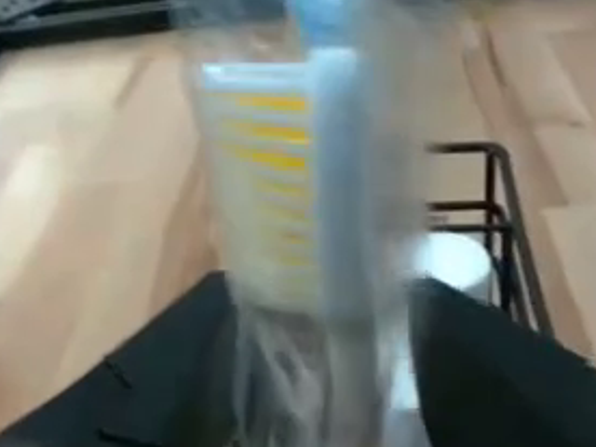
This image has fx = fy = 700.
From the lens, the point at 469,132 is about 42.6 cm away.
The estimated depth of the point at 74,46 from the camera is 63.3 cm.
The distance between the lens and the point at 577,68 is 47.2 cm.
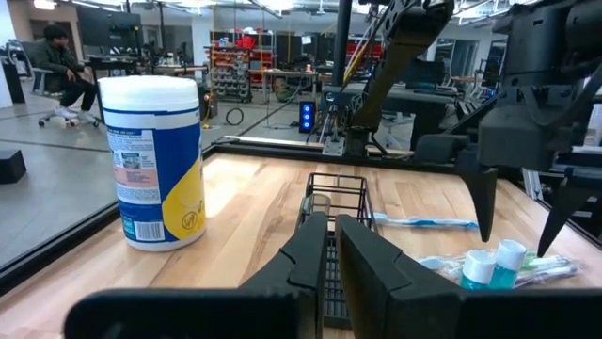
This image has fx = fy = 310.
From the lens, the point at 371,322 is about 7.0 cm away.
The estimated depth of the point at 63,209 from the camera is 222.0 cm.
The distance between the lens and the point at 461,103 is 111.3 cm.
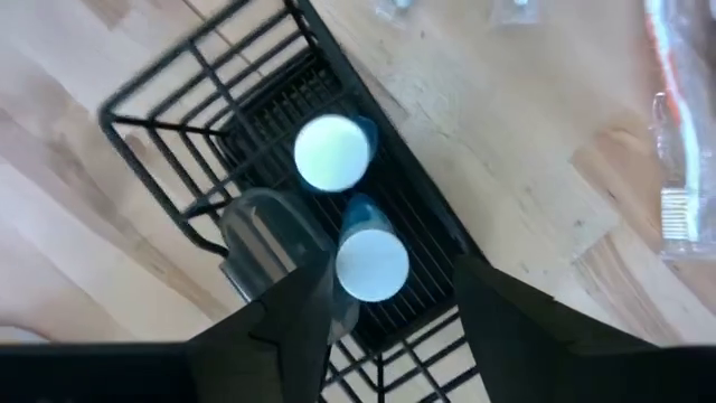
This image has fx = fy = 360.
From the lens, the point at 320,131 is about 10.7 cm away.
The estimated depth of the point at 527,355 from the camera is 6.8 cm.
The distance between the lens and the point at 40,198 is 22.0 cm.
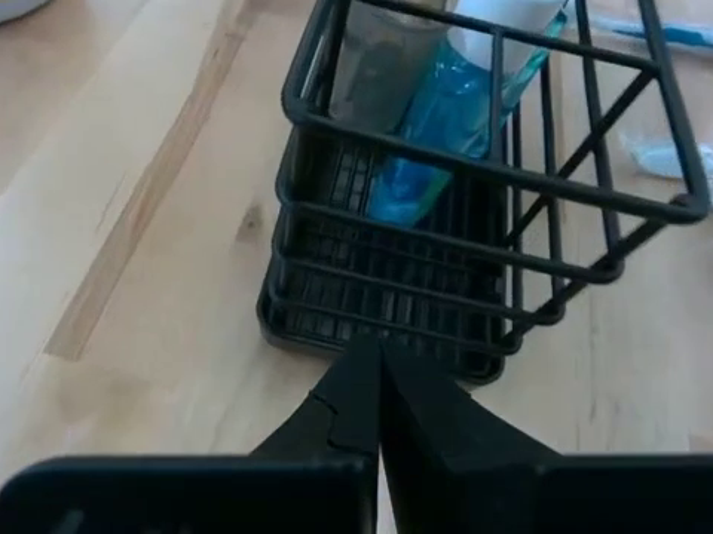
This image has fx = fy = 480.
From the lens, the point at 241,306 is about 17.0 cm away.
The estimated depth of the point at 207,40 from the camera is 24.0 cm.
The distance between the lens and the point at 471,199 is 20.2 cm.
